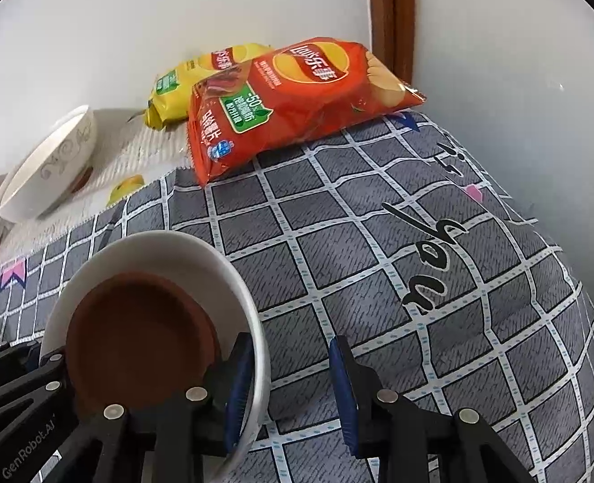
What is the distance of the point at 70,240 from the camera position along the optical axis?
0.668 feet

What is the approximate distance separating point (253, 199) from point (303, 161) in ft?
0.174

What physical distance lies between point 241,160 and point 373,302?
0.132 m

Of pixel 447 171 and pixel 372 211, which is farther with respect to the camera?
pixel 447 171

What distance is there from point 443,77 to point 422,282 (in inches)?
14.15

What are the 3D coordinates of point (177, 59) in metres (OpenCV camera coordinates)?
(-0.173, -0.277, 0.320)

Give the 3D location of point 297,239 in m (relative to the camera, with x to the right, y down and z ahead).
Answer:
(0.000, -0.001, 0.165)

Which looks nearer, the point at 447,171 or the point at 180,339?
the point at 180,339

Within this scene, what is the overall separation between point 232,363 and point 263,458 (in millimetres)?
65

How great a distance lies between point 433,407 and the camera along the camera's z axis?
10.7 cm

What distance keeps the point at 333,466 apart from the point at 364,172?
0.189 metres

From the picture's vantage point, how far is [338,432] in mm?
107

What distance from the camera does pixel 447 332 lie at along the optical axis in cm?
12.0

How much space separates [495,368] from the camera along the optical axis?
4.24 inches

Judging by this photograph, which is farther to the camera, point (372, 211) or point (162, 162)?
point (162, 162)

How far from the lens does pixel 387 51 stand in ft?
1.201

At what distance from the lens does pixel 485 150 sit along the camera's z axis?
30.0 cm

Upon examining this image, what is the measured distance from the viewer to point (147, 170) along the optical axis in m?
0.241

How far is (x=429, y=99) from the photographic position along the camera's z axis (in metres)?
0.372

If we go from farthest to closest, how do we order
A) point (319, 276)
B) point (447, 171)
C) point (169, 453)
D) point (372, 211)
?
point (447, 171), point (372, 211), point (319, 276), point (169, 453)

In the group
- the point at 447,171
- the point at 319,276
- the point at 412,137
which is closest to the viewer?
the point at 319,276

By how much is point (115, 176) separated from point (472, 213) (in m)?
0.334

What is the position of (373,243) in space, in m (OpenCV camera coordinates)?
(0.044, 0.001, 0.155)
